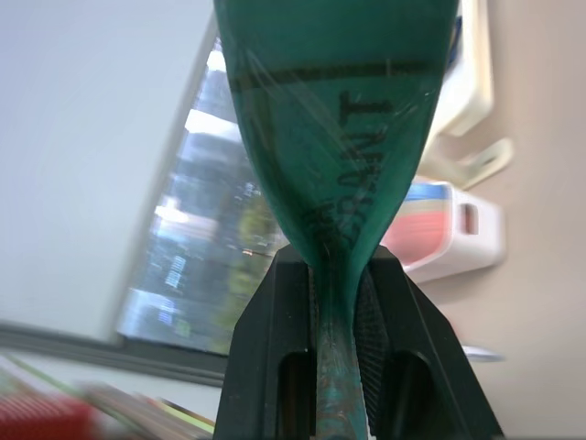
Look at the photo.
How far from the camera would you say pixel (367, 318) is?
7.3 cm.
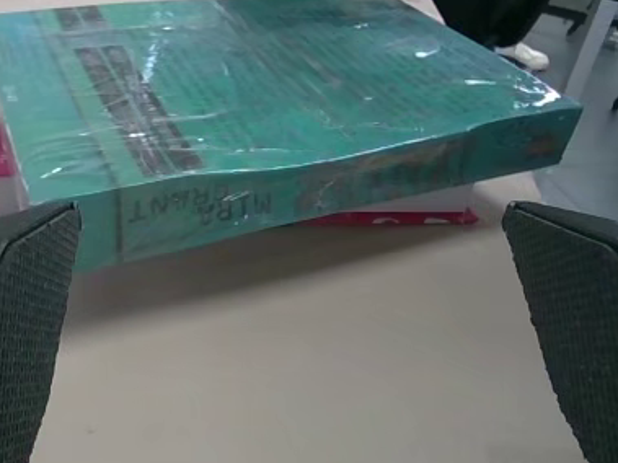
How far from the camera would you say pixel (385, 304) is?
25.6 cm.
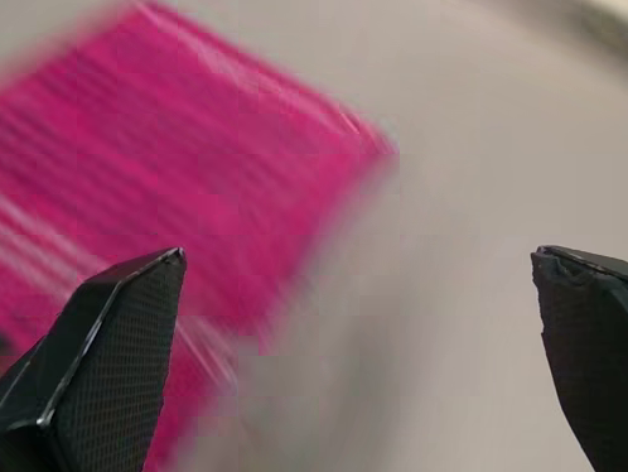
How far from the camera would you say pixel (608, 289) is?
7.3 cm.
